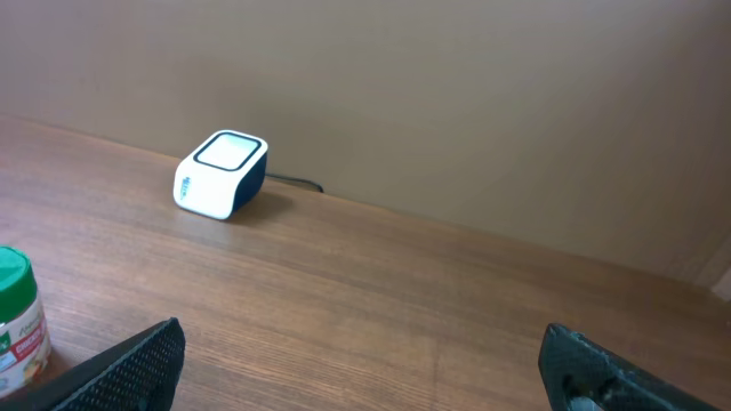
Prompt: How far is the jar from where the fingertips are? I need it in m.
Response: 0.270 m

